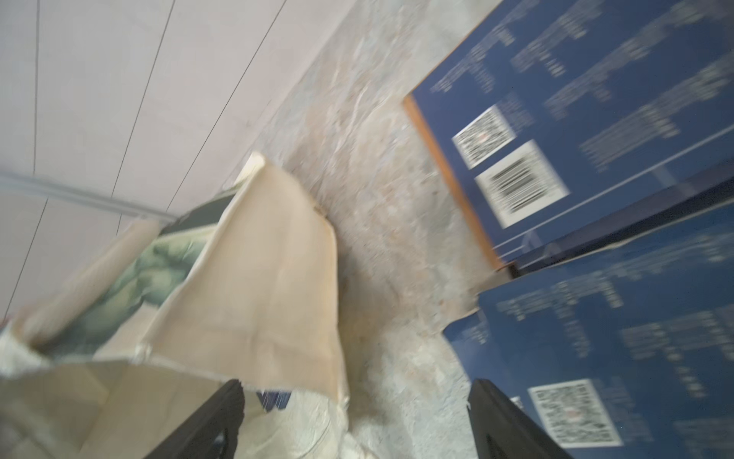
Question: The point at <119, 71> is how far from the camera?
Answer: Around 427 millimeters.

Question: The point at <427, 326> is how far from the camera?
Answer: Around 220 millimeters.

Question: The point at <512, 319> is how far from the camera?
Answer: Around 140 millimeters.

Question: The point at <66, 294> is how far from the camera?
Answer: Around 190 millimeters.

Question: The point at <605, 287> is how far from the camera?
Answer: Around 118 millimeters.

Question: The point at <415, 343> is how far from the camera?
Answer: Around 225 millimeters.

